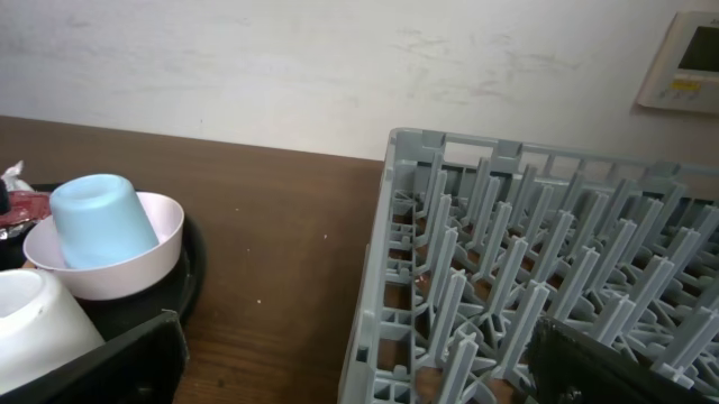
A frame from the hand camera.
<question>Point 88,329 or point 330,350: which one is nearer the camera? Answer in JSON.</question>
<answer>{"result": "point 88,329"}</answer>
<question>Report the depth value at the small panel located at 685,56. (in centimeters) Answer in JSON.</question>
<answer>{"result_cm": 47}</answer>
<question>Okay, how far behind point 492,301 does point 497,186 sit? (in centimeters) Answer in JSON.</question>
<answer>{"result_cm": 12}</answer>
